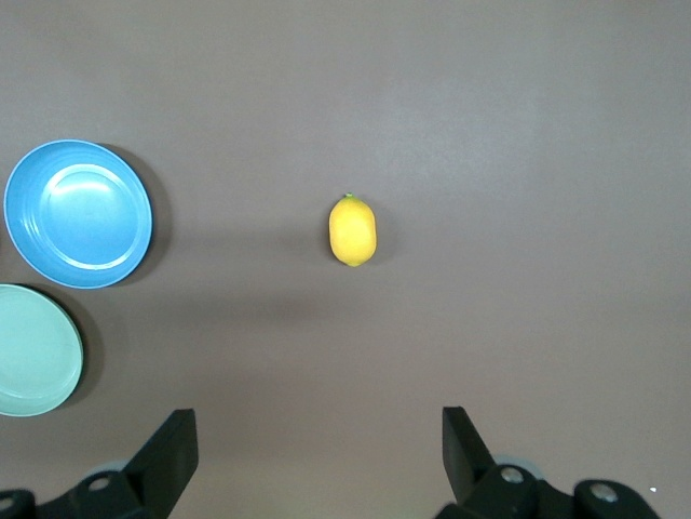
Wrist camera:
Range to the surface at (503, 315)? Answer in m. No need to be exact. 0.59 m
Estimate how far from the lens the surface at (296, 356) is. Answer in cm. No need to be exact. 61 cm
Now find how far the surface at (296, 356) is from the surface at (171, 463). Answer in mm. 487 mm
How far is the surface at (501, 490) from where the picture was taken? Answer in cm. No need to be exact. 10 cm
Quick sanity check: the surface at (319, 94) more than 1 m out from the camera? No
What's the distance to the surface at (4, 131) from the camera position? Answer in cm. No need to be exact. 57 cm
